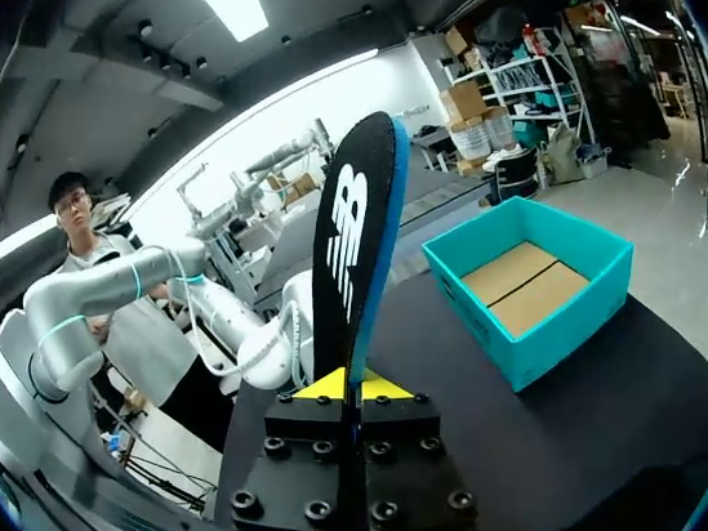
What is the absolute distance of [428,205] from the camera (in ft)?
4.060

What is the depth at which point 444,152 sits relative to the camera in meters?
3.031

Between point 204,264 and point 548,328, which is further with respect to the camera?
point 204,264

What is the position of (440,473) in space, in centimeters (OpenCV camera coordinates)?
(2.3, 5.6, 5.5)

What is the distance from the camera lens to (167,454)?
1.586 m

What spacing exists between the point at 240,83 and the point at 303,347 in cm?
496.1

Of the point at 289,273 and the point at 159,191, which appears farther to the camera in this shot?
the point at 159,191

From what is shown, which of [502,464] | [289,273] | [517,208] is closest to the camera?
[502,464]

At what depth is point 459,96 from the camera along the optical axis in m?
2.028

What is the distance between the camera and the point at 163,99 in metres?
2.850

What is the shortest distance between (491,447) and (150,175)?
5864mm

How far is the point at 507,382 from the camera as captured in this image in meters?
0.376

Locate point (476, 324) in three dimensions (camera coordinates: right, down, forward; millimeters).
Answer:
(217, 103, 437)

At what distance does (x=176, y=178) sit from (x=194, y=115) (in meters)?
1.222

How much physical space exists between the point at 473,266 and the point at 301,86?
445.4 centimetres

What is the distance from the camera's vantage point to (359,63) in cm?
369.6

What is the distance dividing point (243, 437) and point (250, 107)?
460.5 cm

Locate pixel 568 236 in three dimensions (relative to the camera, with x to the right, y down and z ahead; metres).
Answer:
(0.459, -0.065, 0.447)

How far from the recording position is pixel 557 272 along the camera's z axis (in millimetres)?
490

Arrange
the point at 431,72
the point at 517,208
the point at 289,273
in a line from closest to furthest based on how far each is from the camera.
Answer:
the point at 517,208, the point at 289,273, the point at 431,72

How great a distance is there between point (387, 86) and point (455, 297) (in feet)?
15.088

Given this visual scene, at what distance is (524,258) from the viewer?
1.939ft

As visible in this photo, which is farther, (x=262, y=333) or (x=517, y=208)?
(x=517, y=208)
